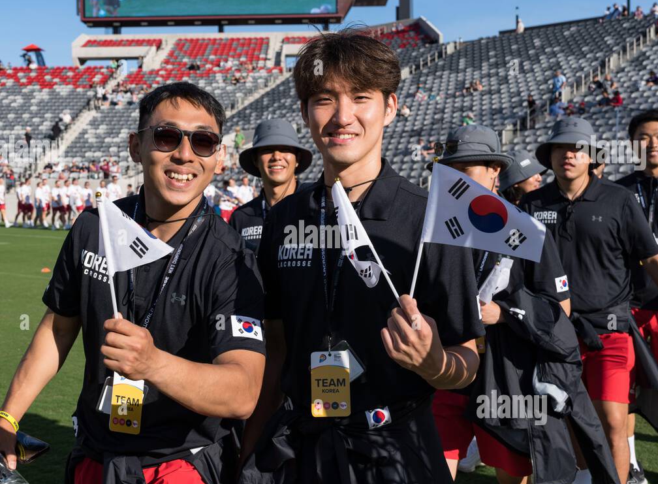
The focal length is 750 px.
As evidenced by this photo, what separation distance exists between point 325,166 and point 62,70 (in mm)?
50863

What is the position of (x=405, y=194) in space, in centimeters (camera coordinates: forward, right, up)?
(234, 24, 15)

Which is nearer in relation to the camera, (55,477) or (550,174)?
(55,477)

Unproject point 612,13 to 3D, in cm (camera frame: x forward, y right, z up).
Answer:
(4008, 1482, 1192)

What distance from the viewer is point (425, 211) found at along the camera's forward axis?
7.44 feet

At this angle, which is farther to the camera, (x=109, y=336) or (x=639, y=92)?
(x=639, y=92)

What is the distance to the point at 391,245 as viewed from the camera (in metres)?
2.24

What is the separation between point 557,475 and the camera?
3480 mm

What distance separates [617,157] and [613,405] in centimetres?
1938

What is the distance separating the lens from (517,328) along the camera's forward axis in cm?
357

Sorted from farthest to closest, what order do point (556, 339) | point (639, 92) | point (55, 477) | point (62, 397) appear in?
point (639, 92) → point (62, 397) → point (55, 477) → point (556, 339)

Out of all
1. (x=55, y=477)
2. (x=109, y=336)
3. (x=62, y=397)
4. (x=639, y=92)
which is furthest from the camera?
(x=639, y=92)

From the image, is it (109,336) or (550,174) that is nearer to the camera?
(109,336)

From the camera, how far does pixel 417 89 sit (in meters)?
36.8

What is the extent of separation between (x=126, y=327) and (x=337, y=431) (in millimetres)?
747

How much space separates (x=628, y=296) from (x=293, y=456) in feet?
10.1

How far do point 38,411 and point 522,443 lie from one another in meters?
4.23

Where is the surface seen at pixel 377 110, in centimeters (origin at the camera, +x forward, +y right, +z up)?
(231, 15, 40)

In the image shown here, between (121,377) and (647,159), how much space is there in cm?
438

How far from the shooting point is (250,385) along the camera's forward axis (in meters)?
2.17

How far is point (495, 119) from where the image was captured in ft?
96.1

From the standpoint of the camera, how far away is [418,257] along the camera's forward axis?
6.83 feet

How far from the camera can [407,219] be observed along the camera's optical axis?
2282mm
